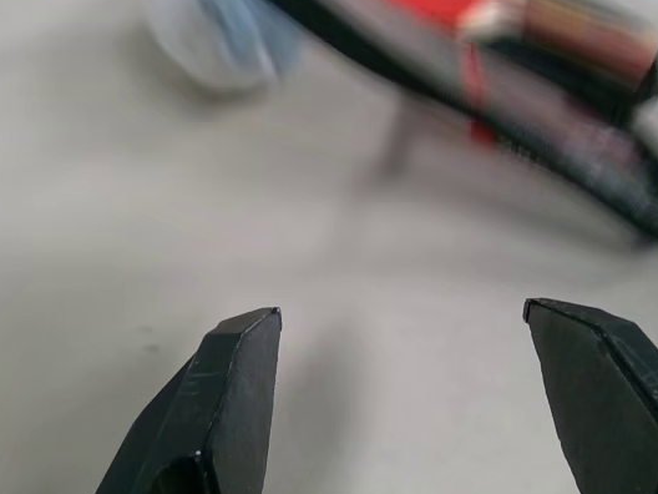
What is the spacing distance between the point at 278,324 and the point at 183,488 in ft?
0.142

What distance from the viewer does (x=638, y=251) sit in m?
0.194

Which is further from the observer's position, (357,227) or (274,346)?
(357,227)

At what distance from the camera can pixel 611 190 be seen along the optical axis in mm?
178

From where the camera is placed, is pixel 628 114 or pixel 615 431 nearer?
pixel 615 431

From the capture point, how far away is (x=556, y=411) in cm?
8.9

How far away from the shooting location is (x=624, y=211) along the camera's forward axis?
0.182 meters

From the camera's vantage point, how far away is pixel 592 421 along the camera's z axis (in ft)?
0.244

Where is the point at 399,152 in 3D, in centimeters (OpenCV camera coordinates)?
(2.9, -3.9, 20.4)

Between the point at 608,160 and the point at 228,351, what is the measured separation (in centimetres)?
17.6

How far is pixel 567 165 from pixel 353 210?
7.8cm

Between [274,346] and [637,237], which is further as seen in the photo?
[637,237]

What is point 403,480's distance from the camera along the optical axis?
12.9cm

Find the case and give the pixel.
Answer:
[547, 76]

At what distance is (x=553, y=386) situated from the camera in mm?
91

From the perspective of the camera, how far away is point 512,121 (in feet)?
0.531

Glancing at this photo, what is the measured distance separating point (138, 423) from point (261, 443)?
0.024 m

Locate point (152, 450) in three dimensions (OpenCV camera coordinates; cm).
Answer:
(-2.2, 2.5, 6.0)
